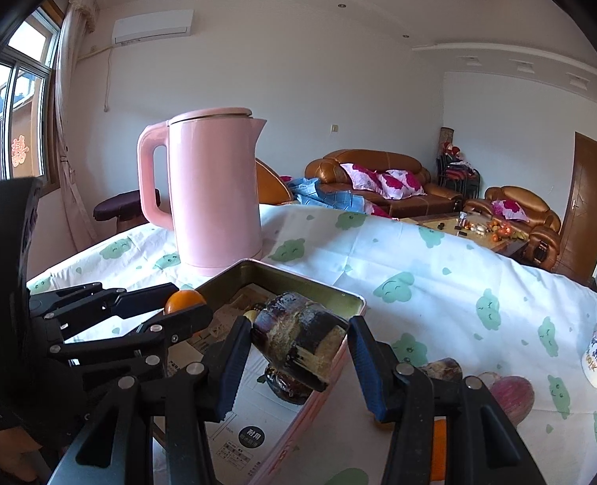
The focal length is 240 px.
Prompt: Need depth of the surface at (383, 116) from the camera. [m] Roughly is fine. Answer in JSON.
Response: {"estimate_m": 2.95}

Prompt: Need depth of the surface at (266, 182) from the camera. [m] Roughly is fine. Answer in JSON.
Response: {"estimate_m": 1.29}

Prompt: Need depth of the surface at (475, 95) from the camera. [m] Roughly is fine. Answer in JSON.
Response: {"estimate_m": 2.78}

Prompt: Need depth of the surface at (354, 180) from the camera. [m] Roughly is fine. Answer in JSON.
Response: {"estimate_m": 2.34}

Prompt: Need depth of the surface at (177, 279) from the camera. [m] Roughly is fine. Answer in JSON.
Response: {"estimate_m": 0.32}

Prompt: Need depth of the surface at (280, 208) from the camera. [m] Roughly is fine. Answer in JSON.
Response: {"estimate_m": 0.45}

